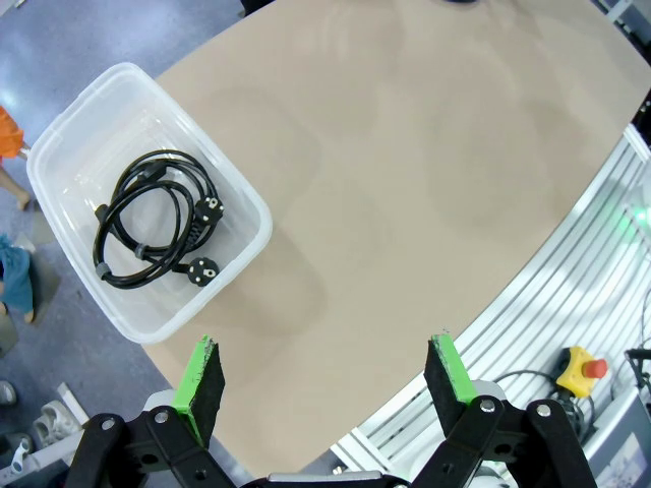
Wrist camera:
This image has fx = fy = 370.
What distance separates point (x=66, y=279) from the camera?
~1.336m
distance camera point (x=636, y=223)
~0.654m
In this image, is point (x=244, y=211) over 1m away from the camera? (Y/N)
N
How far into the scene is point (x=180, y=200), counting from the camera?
~0.479m
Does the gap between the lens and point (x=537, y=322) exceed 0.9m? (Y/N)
N
